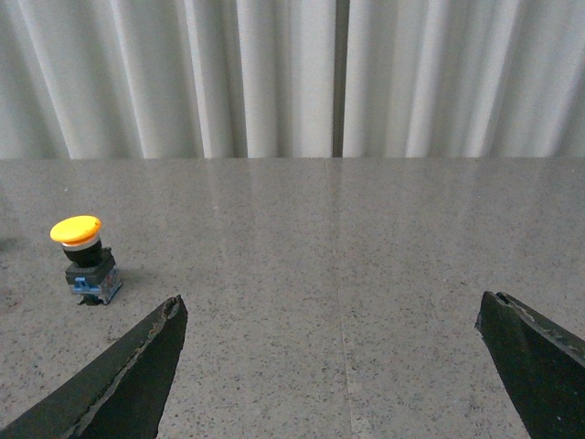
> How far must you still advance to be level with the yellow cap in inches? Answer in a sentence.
Moving straight along its axis, the tool tip reaches the level of the yellow cap after 7.1 in.
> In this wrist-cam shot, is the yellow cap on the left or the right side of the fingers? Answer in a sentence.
Relative to the end effector, the yellow cap falls on the left.
